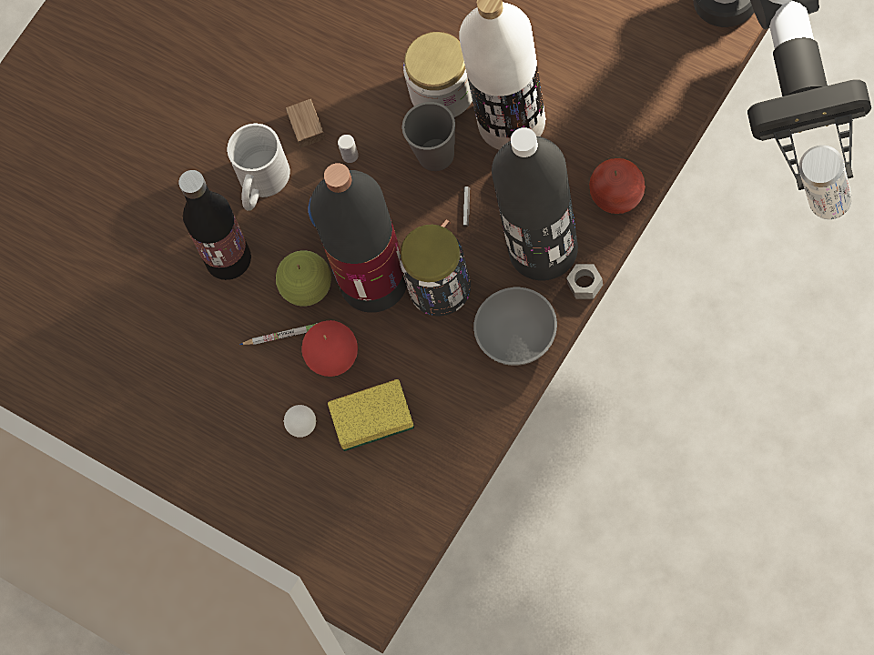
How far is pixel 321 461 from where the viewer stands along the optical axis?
3016mm

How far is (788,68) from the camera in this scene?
299.1cm

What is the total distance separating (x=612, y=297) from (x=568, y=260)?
3.281 feet

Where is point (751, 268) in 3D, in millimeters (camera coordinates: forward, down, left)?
(4035, -97, -519)

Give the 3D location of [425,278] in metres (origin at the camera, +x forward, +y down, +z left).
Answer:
(2.964, -0.059, 0.014)

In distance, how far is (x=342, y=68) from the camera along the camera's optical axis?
321.9 centimetres

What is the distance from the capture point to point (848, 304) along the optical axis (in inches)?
157.19

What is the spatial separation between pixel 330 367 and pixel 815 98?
0.676 m

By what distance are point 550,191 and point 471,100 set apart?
0.350 metres

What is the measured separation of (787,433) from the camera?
12.867 feet

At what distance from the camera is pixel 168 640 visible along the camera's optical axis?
11.251 feet

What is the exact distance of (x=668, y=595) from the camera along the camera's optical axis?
3844mm

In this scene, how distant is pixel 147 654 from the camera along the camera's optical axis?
3757 millimetres

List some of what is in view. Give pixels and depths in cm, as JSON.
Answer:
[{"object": "sponge", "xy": [370, 415], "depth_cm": 300.3}, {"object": "bottle", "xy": [213, 228], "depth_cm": 298.9}]

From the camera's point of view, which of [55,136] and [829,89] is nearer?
[829,89]

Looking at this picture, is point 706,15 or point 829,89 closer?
point 829,89

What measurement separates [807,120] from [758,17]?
0.530 ft

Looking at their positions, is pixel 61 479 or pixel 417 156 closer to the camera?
pixel 61 479
